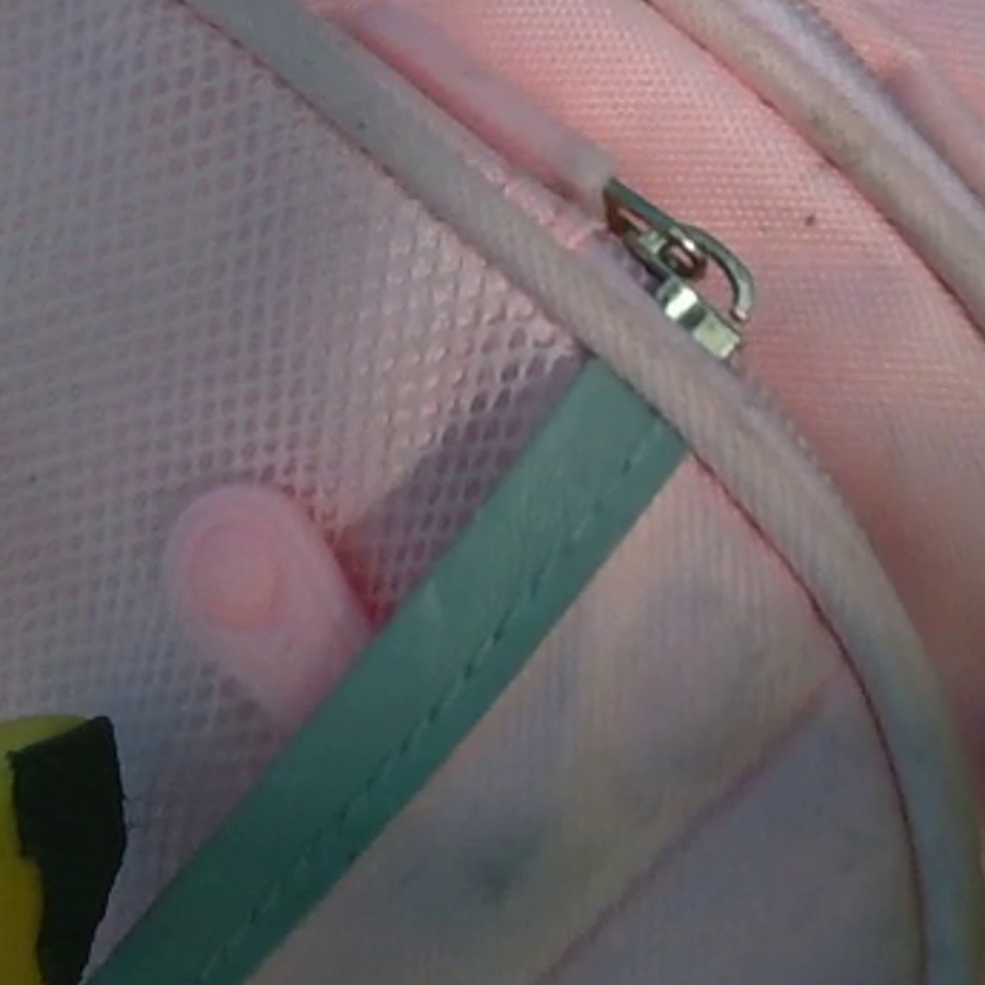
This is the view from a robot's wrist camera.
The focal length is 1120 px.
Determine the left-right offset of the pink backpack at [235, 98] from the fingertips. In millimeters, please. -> Left: 26 millimeters
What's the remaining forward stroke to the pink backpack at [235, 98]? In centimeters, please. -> 2.0 centimeters
